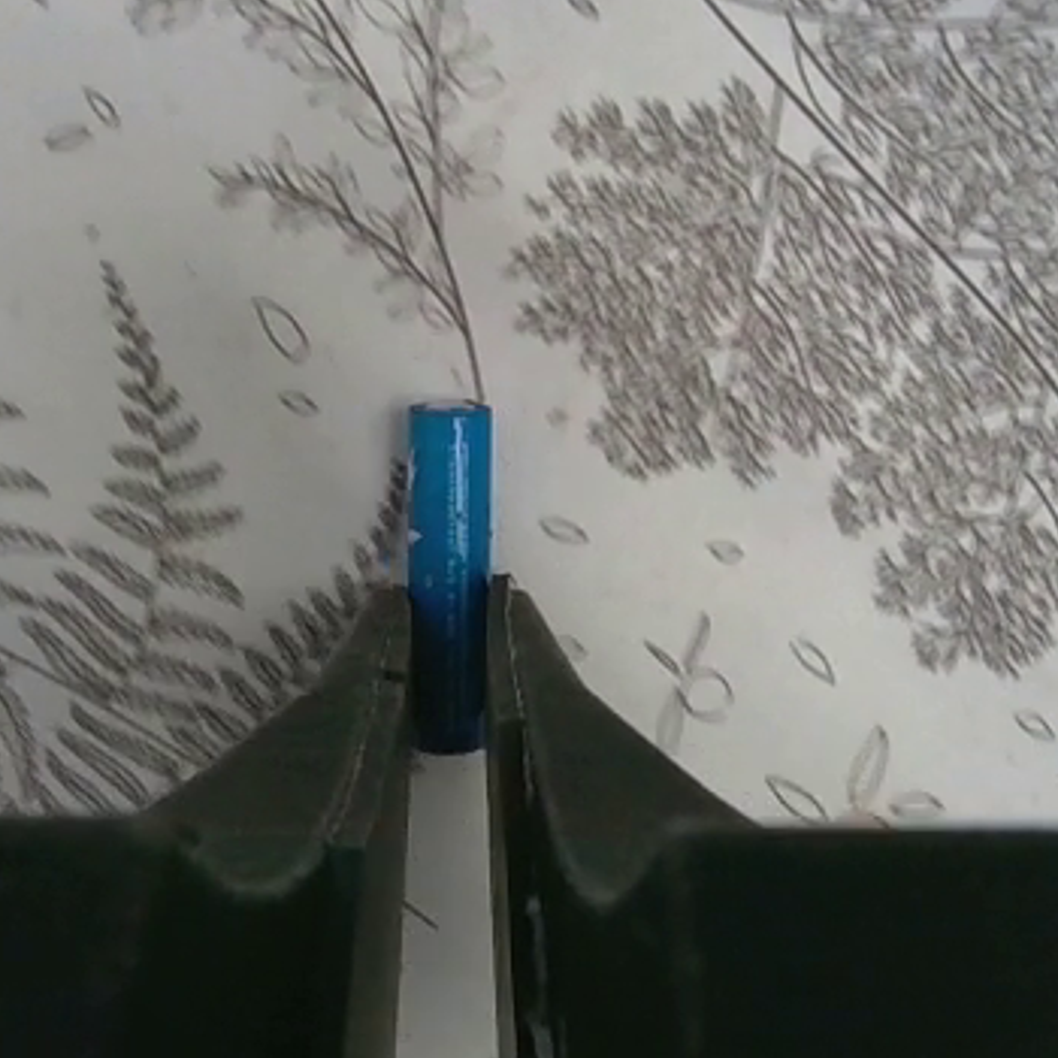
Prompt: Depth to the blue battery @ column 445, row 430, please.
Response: I'd say 143 mm.

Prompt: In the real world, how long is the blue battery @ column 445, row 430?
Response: It measures roughly 43 mm.

